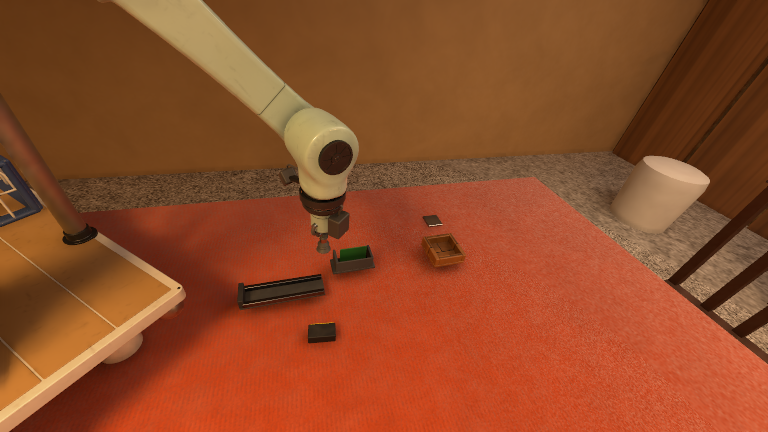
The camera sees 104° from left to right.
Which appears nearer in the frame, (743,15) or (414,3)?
(414,3)

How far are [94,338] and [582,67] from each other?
3.868 metres

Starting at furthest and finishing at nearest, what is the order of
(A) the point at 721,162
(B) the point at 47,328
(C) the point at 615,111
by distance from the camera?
(C) the point at 615,111
(A) the point at 721,162
(B) the point at 47,328

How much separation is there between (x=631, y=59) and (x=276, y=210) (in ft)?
12.845

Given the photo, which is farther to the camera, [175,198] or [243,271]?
[175,198]

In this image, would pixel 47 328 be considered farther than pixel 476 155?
No

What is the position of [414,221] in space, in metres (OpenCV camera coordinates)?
(0.109, 0.020, 1.082)

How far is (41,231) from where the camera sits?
59.4cm

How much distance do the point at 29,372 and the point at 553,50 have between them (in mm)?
3580

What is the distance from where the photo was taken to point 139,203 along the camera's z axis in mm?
2141

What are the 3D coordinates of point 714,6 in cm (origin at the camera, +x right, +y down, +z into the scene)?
(312.2, -197.9, 287.2)

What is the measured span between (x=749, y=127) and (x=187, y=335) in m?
4.390

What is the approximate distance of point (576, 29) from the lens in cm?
273.2

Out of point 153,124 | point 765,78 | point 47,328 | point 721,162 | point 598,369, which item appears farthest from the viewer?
point 721,162

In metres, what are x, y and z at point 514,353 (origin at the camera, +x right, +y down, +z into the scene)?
(0.313, 0.330, 0.730)

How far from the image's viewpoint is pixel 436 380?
65.9cm

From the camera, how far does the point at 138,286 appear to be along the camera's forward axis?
52.5 centimetres

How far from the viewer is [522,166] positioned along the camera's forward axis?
3.296 metres

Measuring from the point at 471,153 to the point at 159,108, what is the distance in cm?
276.7

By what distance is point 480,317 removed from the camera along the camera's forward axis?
2.619 feet

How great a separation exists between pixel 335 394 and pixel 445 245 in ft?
1.724

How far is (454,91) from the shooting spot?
275.4 cm

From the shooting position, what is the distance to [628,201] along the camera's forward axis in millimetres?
2588
